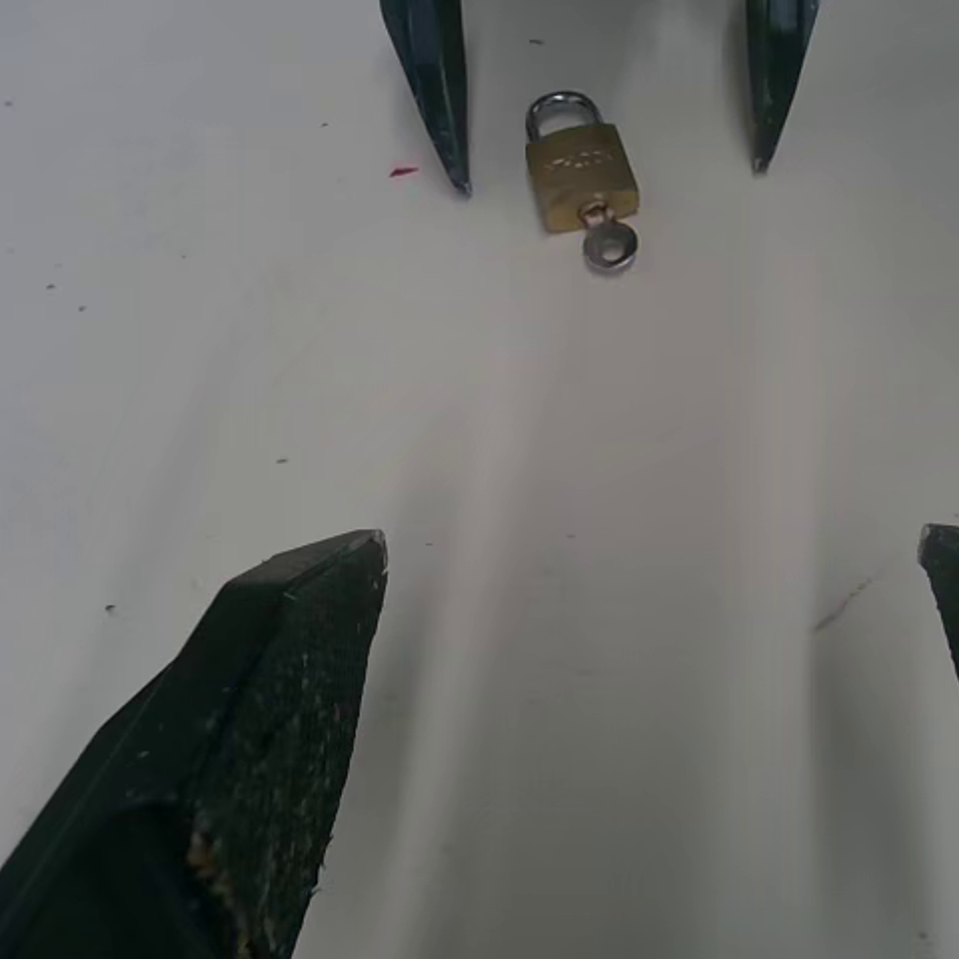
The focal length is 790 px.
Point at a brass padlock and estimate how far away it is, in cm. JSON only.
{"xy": [582, 178], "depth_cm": 17.8}
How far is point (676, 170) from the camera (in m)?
0.19
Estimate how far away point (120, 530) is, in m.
0.16
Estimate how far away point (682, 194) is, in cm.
18.6
